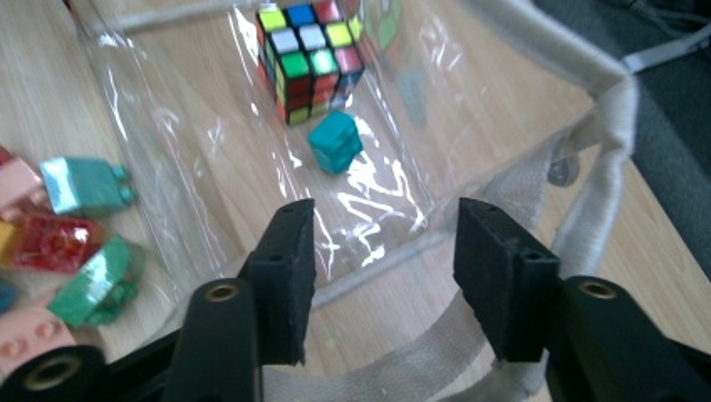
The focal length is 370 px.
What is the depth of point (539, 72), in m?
0.362
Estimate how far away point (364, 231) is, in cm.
27.2
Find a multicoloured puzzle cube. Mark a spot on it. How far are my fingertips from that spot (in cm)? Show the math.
Where the fingertips would meet: pixel (383, 222), depth ≈ 11.2 cm
Multicoloured puzzle cube: pixel (312, 67), depth ≈ 23.1 cm
Forward = object depth - fingertip depth = 23.1 - 11.2 = 11.9 cm
Right of the fingertips ≈ -3.6 cm
Down from the fingertips ≈ -9.1 cm
Straight-line distance = √(forward² + right² + down²) = √(11.9² + (-3.6)² + (-9.1)²) = 15.4 cm
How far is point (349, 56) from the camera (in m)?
0.241
